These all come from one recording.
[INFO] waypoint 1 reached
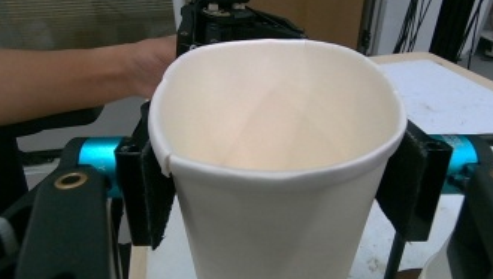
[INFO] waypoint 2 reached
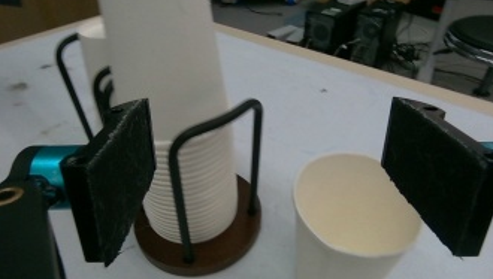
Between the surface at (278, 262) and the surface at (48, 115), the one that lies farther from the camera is the surface at (48, 115).
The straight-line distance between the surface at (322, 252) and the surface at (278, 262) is 8.6cm.
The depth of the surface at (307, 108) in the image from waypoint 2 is 41.7cm.
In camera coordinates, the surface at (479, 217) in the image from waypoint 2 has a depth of 7.0cm.
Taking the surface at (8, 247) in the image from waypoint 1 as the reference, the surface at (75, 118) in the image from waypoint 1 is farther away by 32.1cm.
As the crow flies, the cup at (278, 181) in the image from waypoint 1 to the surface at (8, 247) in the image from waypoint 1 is 5.9cm.
